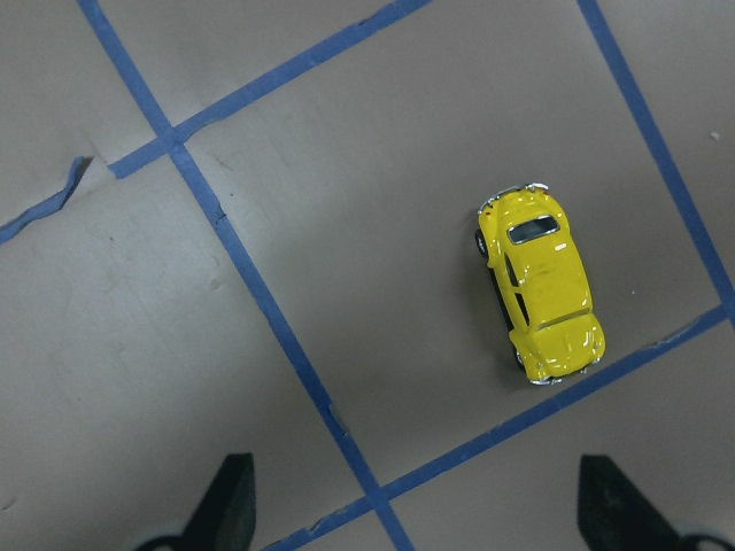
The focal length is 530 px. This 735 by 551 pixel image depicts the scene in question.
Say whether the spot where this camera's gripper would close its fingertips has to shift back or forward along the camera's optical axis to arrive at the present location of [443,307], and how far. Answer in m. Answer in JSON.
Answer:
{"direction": "forward", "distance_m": 0.122}

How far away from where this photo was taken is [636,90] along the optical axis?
11.03 inches

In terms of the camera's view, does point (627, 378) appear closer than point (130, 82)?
No

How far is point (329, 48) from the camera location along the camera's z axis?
0.265m

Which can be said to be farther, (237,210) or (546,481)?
(546,481)

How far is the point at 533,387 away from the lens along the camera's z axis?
29.2cm

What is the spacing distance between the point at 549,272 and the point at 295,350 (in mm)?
140

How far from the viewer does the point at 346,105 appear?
0.880 feet

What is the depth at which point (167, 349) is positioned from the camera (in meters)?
0.277

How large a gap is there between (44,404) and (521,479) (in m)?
0.258

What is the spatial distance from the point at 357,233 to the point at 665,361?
0.183 meters

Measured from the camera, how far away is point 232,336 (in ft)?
0.912

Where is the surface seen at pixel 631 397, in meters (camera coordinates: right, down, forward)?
(0.143, 0.066, 0.293)

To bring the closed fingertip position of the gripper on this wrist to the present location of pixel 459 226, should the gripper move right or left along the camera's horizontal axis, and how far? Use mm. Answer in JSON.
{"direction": "right", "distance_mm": 34}

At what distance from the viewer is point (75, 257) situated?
0.883ft

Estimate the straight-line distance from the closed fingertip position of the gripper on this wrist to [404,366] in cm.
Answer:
12.5

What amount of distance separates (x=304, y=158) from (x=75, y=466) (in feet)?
0.664

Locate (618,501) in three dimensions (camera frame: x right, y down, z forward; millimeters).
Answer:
(57, 51, 122)

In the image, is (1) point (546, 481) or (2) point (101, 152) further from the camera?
(1) point (546, 481)

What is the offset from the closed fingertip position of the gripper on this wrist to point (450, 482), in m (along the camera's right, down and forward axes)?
(0.032, 0.056, 0.133)

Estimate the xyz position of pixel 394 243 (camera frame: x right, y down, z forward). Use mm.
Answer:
(12, -18, 277)

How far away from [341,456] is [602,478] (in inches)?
7.09

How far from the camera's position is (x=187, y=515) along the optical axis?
28.8 cm

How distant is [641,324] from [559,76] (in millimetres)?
139

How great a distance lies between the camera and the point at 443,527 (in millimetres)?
295
